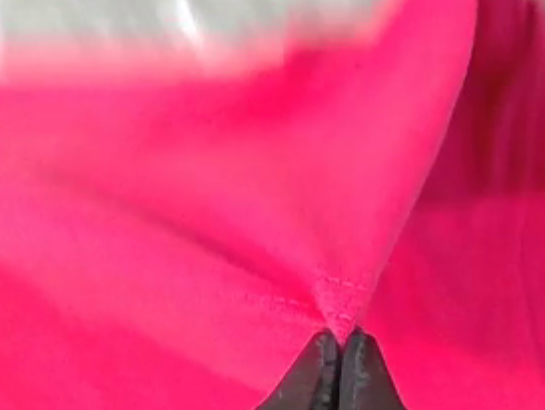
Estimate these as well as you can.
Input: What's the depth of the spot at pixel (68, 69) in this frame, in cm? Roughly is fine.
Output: 41 centimetres
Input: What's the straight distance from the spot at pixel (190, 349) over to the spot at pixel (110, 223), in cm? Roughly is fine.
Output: 6 centimetres
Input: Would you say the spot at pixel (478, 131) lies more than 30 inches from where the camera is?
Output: nope
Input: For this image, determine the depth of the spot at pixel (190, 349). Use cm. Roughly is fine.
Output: 34 centimetres
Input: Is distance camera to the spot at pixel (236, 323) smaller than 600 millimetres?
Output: yep
